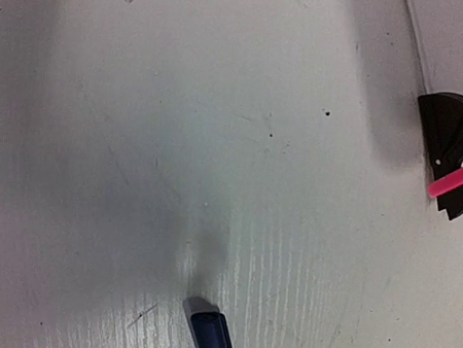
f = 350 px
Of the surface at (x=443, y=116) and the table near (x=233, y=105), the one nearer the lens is the table near (x=233, y=105).
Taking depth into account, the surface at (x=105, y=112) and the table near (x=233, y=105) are 48 mm apart.
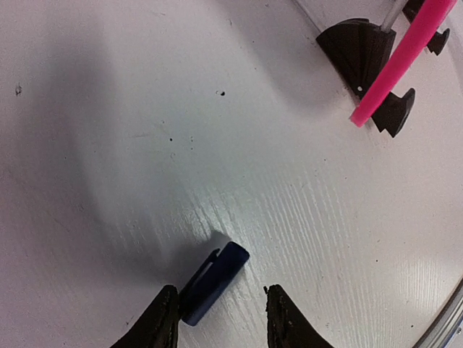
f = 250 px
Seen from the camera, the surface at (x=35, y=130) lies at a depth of 84 mm.
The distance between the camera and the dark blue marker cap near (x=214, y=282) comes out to 102 mm.
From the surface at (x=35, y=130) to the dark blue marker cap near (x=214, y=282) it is 104 mm.
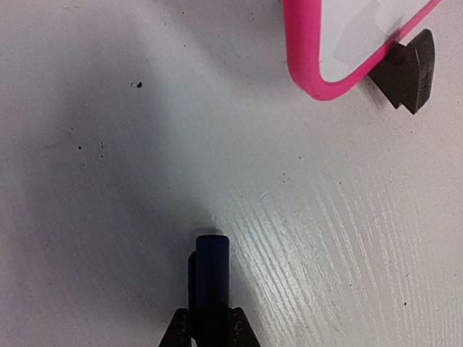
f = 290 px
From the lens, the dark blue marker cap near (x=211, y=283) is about 89 mm away.
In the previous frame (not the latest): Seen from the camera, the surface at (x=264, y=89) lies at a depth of 116 mm.
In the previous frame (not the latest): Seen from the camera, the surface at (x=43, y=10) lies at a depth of 83 mm.
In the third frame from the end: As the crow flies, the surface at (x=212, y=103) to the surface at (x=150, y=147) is 28 mm.
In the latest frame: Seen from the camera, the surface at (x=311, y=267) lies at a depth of 102 mm.
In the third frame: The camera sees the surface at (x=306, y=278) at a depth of 101 mm.
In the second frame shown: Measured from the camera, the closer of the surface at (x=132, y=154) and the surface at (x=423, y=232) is the surface at (x=132, y=154).
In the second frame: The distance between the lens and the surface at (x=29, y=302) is 80 mm.
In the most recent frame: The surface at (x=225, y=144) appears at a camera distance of 100 mm.
